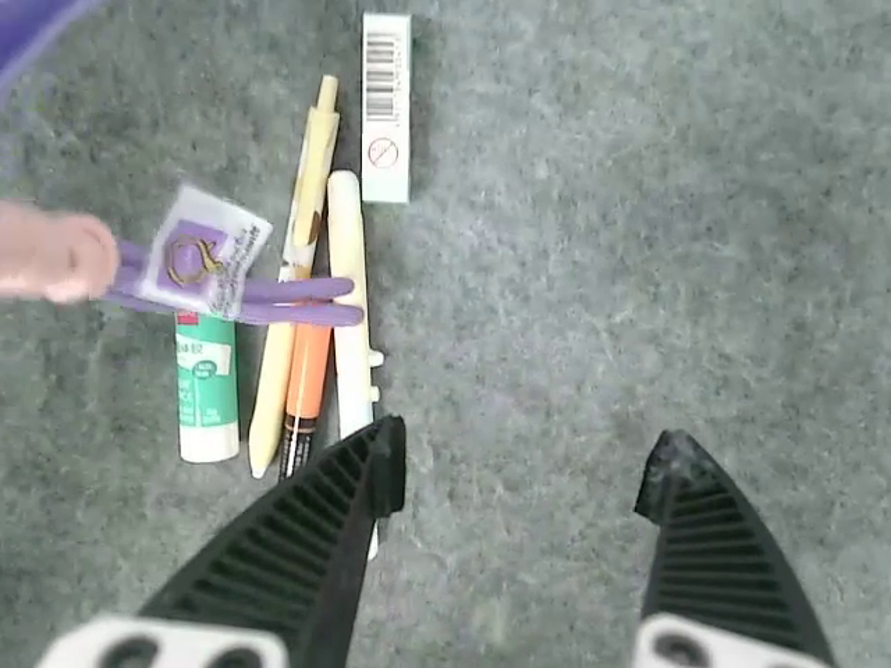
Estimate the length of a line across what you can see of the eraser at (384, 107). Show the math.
True size ≈ 1.6 cm
Edges: (361, 107), (409, 107)
Size in the image = 409 - 361 = 48 px
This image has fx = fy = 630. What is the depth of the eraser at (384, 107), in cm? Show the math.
Distance = focal length · true size / size in the image = 630 · 1.6 / 48 = 21.0 cm
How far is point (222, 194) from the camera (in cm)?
22.9
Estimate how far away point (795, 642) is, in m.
0.075
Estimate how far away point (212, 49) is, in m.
0.224
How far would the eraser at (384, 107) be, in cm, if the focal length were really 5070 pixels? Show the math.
Distance = focal length · true size / size in the image = 5070 · 1.6 / 48 = 169.0 cm
